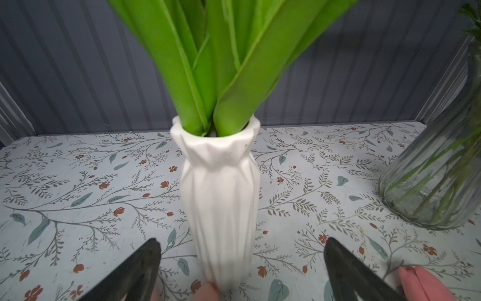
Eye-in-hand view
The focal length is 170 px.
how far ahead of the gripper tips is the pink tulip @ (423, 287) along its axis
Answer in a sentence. It's 1.1 inches.
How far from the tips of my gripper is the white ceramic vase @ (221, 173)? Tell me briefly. Around 1.5 inches, I'd say.
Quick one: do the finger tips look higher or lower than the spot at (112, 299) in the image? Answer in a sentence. The finger tips are higher in the image.
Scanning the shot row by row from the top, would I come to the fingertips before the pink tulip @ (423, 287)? Yes.
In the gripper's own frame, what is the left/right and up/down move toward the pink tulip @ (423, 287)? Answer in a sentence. Go 7.1 inches right and 3.9 inches down.
